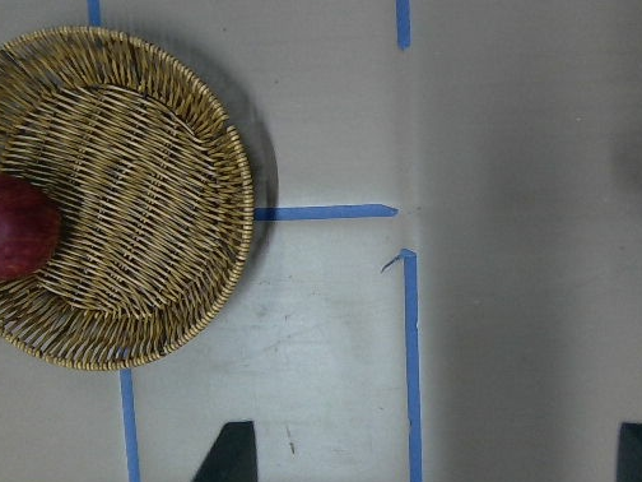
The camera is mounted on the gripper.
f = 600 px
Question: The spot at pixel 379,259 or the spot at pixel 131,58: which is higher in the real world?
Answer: The spot at pixel 131,58

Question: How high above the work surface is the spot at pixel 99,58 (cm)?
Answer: 2.0 cm

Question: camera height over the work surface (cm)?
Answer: 45.0 cm

